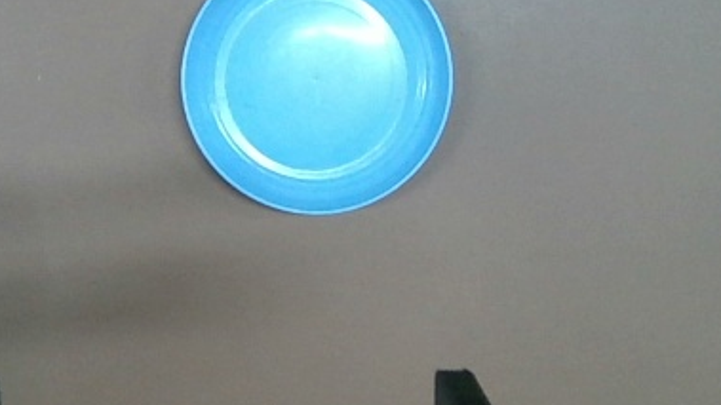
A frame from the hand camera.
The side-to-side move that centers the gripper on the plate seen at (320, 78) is 0.05 m right.
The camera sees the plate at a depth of 0.55 m.
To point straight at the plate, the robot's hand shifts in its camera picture up.
